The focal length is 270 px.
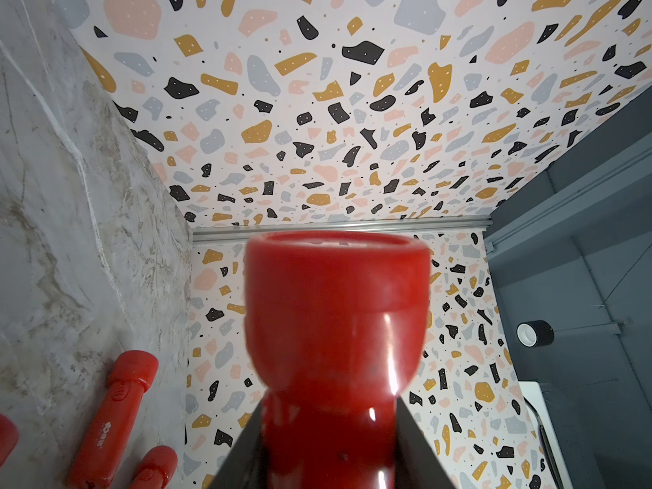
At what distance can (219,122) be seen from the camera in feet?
1.52

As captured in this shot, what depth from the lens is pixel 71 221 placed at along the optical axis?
0.27 m

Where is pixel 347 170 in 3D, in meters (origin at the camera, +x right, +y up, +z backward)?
(0.049, 0.155, -0.630)

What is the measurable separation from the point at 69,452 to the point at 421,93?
0.62 m

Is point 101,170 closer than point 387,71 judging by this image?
Yes

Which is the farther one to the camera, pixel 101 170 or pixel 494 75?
pixel 494 75

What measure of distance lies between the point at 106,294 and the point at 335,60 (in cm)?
41.4

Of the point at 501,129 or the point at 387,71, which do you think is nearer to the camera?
the point at 387,71

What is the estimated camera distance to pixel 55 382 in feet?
0.77

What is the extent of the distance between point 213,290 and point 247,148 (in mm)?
376

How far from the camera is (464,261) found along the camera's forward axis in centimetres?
91.8

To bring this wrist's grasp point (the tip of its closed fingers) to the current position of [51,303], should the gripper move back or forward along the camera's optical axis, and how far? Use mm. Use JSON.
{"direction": "forward", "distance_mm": 144}

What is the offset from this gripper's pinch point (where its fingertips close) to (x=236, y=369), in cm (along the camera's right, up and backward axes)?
(-22.1, -23.6, -57.3)

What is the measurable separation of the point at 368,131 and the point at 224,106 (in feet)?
0.86

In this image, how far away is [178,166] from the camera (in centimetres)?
53.5

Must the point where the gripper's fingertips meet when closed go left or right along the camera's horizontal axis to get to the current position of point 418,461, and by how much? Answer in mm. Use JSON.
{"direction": "right", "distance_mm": 22}

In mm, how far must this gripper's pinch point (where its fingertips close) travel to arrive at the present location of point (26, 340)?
261

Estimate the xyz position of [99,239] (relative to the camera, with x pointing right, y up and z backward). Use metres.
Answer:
(-0.258, 0.005, -0.311)

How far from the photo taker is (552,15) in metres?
0.39

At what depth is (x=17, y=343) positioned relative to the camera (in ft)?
0.66

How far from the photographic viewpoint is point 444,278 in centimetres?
88.3

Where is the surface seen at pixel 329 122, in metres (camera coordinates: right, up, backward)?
(0.005, 0.204, -0.500)

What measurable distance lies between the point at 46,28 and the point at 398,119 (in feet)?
1.55

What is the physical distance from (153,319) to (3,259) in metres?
0.26

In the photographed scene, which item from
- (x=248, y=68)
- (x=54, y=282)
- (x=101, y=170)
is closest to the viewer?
(x=54, y=282)

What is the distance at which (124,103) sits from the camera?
40.7cm

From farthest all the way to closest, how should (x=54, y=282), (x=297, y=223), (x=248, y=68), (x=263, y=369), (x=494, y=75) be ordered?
(x=297, y=223) > (x=494, y=75) > (x=248, y=68) > (x=54, y=282) > (x=263, y=369)
